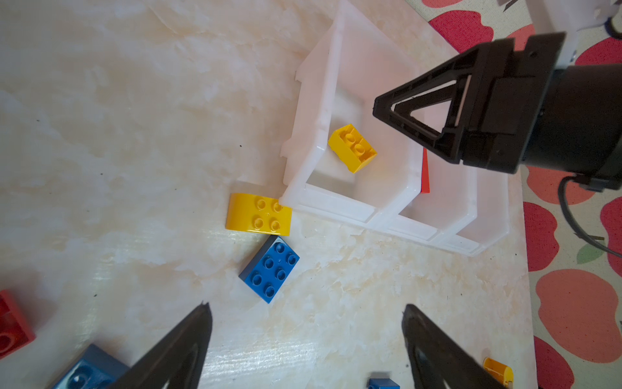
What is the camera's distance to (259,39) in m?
0.240

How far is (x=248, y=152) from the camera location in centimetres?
22.0

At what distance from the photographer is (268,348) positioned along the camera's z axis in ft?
0.687

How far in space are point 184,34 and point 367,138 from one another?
222 millimetres

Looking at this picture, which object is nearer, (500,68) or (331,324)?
(500,68)

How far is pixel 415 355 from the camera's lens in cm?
8.4

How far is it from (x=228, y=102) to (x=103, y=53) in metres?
0.095

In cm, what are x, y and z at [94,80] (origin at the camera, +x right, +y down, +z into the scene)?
(-16.1, -7.8, 16.5)

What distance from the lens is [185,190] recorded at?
188 mm

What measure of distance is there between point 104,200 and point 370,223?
0.784 feet

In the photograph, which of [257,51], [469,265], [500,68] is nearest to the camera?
[500,68]

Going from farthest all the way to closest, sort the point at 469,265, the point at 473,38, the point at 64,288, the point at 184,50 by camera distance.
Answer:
the point at 473,38
the point at 469,265
the point at 184,50
the point at 64,288

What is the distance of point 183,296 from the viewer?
17.9 cm

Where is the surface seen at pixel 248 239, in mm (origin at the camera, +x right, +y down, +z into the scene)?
(-56, 45, 211)

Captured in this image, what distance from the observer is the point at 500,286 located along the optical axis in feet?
1.550

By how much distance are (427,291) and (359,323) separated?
146mm

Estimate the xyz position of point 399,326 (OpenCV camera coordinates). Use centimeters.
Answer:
(13.0, 17.8, 30.3)

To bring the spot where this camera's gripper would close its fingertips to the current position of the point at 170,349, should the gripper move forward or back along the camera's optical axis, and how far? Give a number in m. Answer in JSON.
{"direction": "back", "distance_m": 0.026}

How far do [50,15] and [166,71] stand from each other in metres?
0.074

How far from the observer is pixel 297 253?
236mm

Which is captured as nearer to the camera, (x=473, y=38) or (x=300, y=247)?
(x=300, y=247)

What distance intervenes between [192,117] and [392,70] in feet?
0.721

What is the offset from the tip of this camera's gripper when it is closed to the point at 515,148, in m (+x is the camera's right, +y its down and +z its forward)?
(0.114, -0.072, 0.023)

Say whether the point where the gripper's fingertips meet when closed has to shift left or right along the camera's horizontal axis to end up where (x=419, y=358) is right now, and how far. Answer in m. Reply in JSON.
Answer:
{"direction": "right", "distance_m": 0.043}

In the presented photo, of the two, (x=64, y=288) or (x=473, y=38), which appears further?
(x=473, y=38)

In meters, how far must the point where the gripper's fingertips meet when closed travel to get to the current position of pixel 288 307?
0.145

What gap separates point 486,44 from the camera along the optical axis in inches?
4.79
